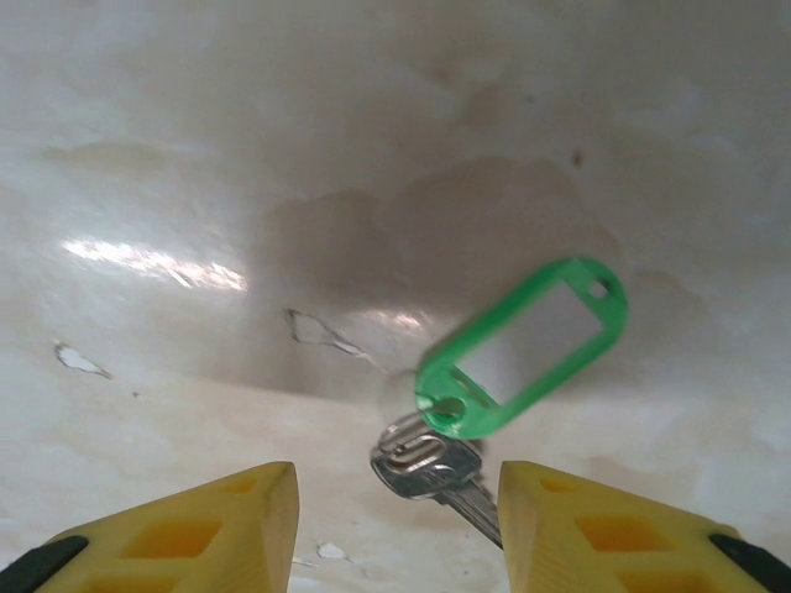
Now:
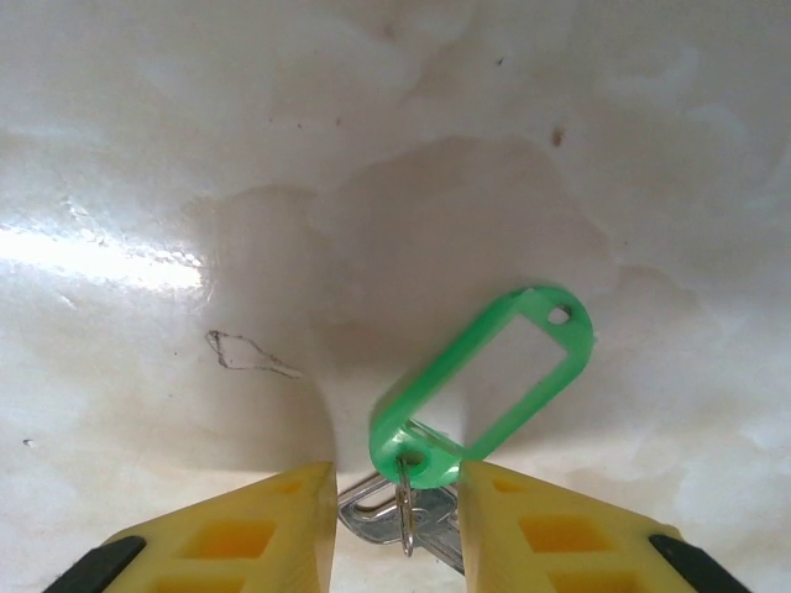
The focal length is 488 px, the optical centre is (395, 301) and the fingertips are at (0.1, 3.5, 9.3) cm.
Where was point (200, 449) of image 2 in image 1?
[271, 410]
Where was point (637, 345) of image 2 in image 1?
[653, 337]
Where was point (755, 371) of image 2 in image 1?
[761, 371]
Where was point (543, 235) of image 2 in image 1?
[566, 237]
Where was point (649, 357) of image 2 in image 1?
[664, 350]
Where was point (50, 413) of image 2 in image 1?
[156, 372]
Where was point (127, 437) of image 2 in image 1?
[213, 398]
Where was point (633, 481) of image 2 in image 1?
[652, 470]
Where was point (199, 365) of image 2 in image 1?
[276, 338]
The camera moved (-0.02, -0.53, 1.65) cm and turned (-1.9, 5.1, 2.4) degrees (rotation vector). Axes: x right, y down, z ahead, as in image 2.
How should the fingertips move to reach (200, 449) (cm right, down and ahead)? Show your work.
Same point in image 1: (271, 410)
Lens distortion: small
With the camera's turn undone = (271, 410) rotated by (1.9, -5.1, -2.4) degrees = (229, 402)
Shift in y = 402 - 449 = -47 px
Pixels from centre = 402 - 301 = 101 px
Depth = (focal length * move down - pixels from centre * move ahead) / shift = (488 * (-0.53) - 101 * 1.65) / (-47) = (-258.64 - 166.65) / (-47) = -425.29 / (-47) = 9.0 cm
Right of the camera = (x - centre x) * depth / focal length = (200 - 395) * 9.0 / 488 = -3.6 cm
Down from the camera = (y - centre y) * depth / focal length = (449 - 301) * 9.0 / 488 = 2.7 cm
From the fingertips = (right, down, depth) - fingertips = (-3.6, 2.7, 9.0) - (0.1, 3.5, 9.3) = (-3.7, -0.8, -0.3) cm
Would the fingertips close on that exact spot? maybe
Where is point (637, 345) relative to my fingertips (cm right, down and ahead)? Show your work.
Same point in image 1: (653, 337)
Lens distortion: small
With the camera's turn undone = (653, 337) rotated by (1.9, -5.1, -2.4) degrees = (600, 310)
Shift in x = 600 - 637 = -37 px
Pixels from centre = 600 - 395 = 205 px
Depth = (focal length * move right - pixels from centre * move ahead) / shift = (488 * (-0.02) - 205 * 1.65) / (-37) = (-9.76 - 338.25) / (-37) = -348.01 / (-37) = 9.4 cm
Right of the camera = (x - centre x) * depth / focal length = (637 - 395) * 9.4 / 488 = 4.7 cm
Down from the camera = (y - centre y) * depth / focal length = (345 - 301) * 9.4 / 488 = 0.8 cm
From the fingertips = (right, down, depth) - fingertips = (4.7, 0.8, 9.4) - (0.1, 3.5, 9.3) = (4.6, -2.7, 0.1) cm
Would the fingertips close on that exact spot? no
